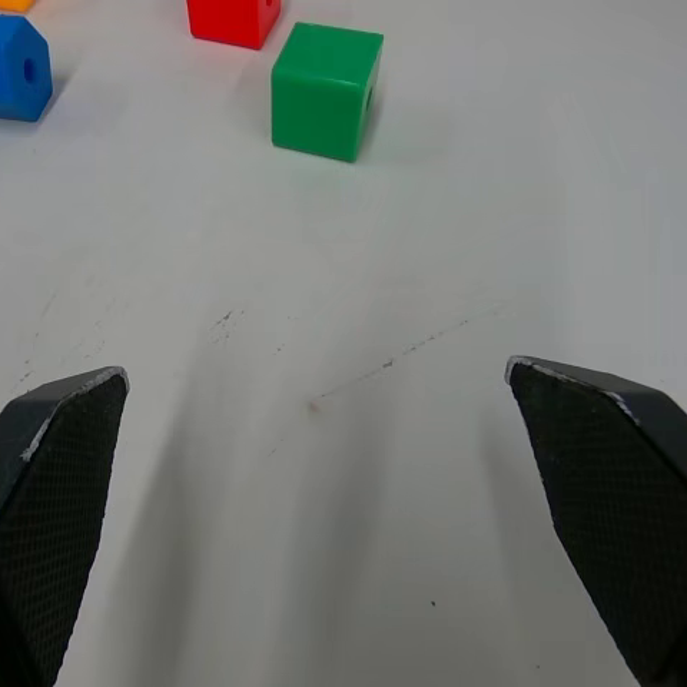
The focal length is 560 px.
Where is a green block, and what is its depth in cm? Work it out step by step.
Location: (325, 89)
Opposite edges: (271, 78), (371, 99)
Apparent size = sqrt((371 - 271)^2 + (99 - 78)^2) = 102 px
True size ≈ 3.0 cm
Distance from the camera = focal length * true size / apparent size = 560 * 3.0 / 102 = 16.5 cm
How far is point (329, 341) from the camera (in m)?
0.150
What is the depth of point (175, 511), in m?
0.126
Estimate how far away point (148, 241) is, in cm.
16.8
